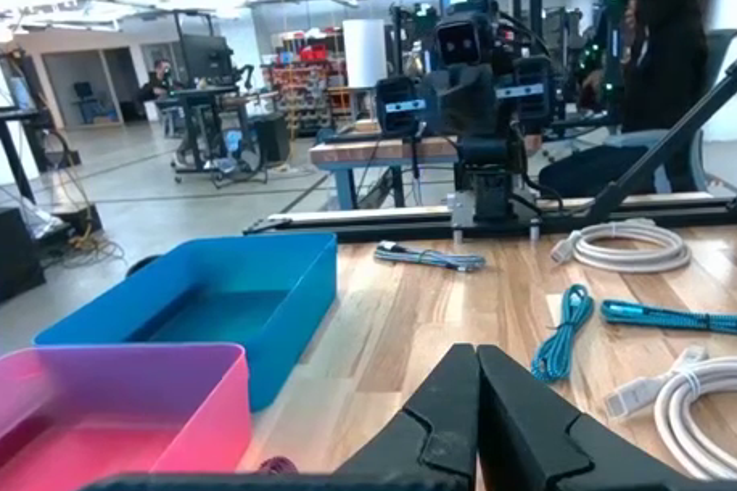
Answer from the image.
Expressed in the hand's own frame, the displacement to the shallow pink plastic bin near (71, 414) is 0.286 m left, 0.170 m down and 0.239 m forward.
